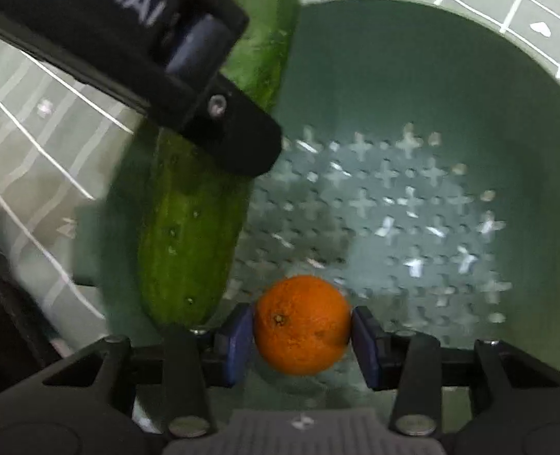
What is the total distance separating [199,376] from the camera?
7.7cm

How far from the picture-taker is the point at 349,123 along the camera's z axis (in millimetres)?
194

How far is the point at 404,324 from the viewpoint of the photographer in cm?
18.4

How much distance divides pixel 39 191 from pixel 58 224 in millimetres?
36

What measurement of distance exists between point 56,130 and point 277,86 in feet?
0.70

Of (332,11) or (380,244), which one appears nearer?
(332,11)

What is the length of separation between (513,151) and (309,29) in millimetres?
101

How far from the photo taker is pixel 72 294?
22.1 centimetres

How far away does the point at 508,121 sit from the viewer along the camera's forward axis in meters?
0.14

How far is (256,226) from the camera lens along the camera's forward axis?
0.21 meters

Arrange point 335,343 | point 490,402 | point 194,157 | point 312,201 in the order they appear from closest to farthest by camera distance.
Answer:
point 490,402 → point 194,157 → point 335,343 → point 312,201

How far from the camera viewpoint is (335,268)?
196mm

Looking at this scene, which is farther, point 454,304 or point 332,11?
point 454,304

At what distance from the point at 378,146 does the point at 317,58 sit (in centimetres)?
6.7

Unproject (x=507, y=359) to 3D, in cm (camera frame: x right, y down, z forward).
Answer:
(5.4, 3.2, 7.7)

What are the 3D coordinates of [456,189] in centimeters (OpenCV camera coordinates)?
(9.3, -2.0, 18.8)

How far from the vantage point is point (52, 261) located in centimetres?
22.8

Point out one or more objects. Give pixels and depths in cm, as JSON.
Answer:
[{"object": "orange", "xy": [302, 324], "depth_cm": 13.4}, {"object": "cucumber", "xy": [201, 195], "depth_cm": 11.5}, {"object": "colander", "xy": [541, 92], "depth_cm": 11.8}]
